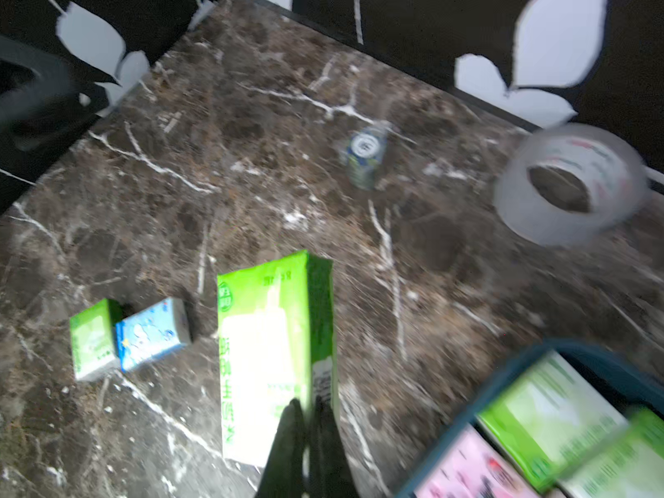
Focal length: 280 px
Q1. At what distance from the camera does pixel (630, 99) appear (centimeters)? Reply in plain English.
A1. The camera sees pixel (630, 99) at a depth of 30.4 cm.

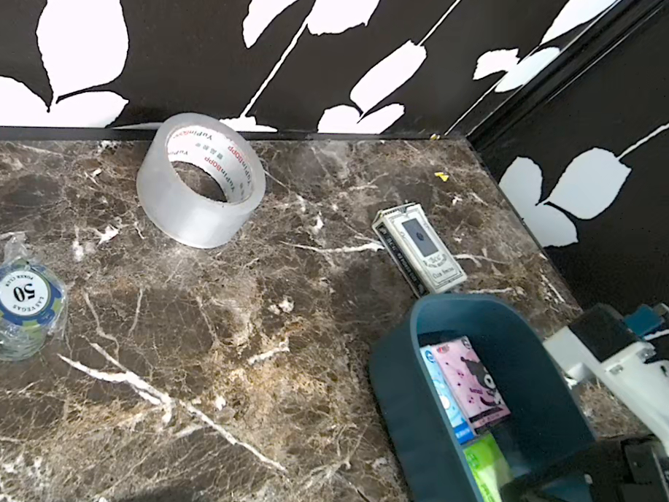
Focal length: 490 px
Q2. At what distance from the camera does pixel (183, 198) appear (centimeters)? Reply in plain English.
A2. The camera sees pixel (183, 198) at a depth of 35.5 cm.

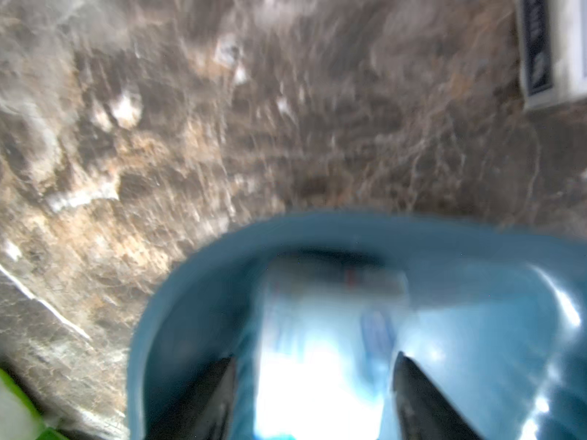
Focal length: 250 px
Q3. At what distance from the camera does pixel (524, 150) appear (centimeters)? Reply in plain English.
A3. The camera sees pixel (524, 150) at a depth of 9.0 cm.

